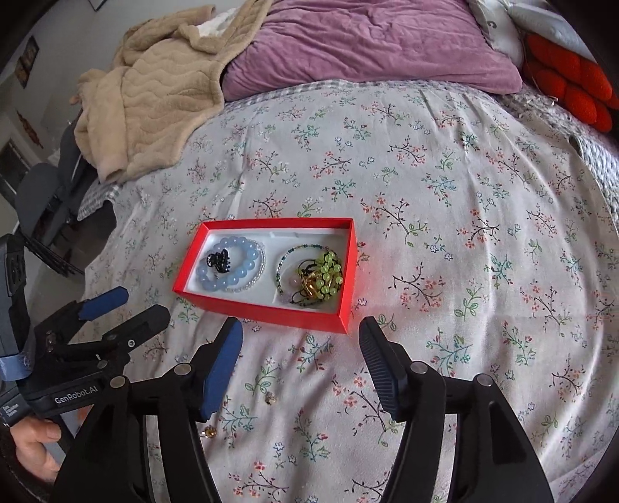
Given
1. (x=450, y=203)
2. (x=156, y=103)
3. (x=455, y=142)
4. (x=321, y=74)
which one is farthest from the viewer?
(x=156, y=103)

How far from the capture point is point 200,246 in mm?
270

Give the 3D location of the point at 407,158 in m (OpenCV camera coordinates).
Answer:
(0.147, -0.143, 0.288)

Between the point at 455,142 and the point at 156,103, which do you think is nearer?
the point at 455,142

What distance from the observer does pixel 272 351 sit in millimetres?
226

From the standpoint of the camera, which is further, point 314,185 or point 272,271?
point 314,185

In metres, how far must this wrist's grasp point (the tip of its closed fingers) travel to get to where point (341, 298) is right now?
0.056

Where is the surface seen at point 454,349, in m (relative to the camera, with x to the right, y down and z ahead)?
(0.137, 0.079, 0.172)

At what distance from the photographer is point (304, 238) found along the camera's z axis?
242 millimetres

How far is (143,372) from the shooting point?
248 mm

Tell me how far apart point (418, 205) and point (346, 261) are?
0.136 metres

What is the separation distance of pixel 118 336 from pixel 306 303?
0.154 meters

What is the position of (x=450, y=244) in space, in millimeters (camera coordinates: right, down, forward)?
(161, -18, 223)

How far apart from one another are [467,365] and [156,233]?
19.55 inches

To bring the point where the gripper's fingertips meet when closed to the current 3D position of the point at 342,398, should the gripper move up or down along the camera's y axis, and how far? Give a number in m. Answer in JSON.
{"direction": "down", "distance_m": 0.085}

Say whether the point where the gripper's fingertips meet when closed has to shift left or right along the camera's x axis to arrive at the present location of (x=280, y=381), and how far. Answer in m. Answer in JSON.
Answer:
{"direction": "left", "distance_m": 0.022}

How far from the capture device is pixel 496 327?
0.165m

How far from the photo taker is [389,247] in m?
0.245

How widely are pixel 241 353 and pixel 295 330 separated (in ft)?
0.206

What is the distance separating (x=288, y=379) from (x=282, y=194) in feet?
0.786

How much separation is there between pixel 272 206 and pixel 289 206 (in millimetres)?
27

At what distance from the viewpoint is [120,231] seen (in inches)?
19.47

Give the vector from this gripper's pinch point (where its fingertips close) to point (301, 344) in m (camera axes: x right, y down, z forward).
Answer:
(-0.003, 0.045, 0.094)

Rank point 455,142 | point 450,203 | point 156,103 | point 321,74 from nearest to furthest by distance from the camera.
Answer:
point 450,203 → point 455,142 → point 321,74 → point 156,103

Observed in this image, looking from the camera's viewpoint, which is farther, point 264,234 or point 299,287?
point 264,234

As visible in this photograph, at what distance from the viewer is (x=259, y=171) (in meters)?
0.361

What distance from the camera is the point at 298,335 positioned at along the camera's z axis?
23.0 centimetres
